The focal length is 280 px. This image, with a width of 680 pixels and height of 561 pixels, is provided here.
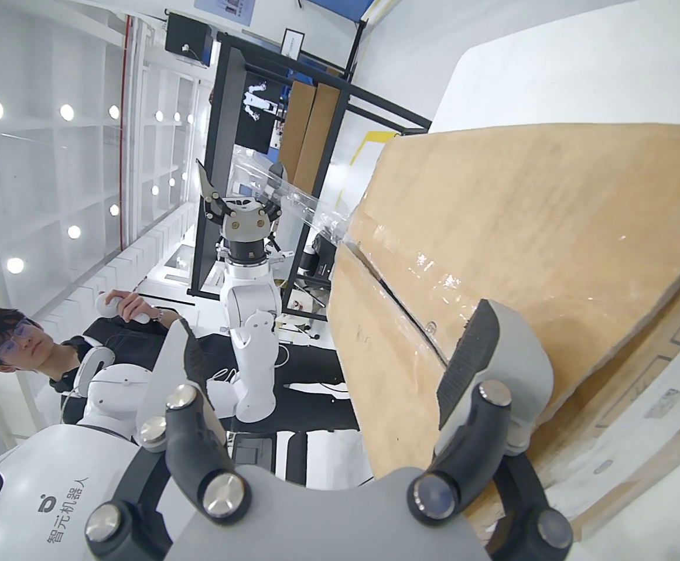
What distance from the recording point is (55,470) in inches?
12.74

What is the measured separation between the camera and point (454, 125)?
1.653ft

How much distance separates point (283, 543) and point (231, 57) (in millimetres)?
991

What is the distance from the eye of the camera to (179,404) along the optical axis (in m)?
0.073

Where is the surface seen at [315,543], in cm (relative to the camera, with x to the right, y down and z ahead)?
(-0.5, 5.1, 5.2)

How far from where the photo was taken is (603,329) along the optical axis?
86 millimetres

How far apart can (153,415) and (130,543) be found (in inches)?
1.17

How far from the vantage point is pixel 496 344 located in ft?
0.262

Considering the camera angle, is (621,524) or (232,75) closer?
(621,524)

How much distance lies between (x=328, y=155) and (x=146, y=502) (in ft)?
3.028

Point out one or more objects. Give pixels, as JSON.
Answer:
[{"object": "box", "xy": [530, 214]}]

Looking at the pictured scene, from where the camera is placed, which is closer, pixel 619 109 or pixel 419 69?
pixel 619 109

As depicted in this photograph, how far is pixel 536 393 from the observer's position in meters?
0.073

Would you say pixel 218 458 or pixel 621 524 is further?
pixel 621 524

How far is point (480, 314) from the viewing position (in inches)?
3.76

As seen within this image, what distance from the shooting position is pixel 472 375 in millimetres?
80

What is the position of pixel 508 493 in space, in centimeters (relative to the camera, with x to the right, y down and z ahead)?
(4.5, 5.7, 7.1)

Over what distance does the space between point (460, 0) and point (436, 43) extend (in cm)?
25.9
